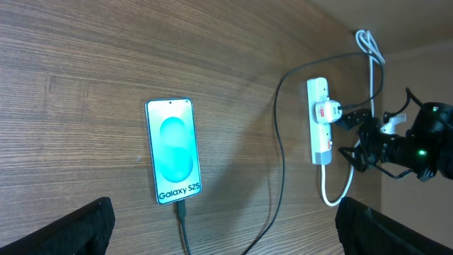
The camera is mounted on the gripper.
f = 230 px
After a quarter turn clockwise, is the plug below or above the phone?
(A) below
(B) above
A
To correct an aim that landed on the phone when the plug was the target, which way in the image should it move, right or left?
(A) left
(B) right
B
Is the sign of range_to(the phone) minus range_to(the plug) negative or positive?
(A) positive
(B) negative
B
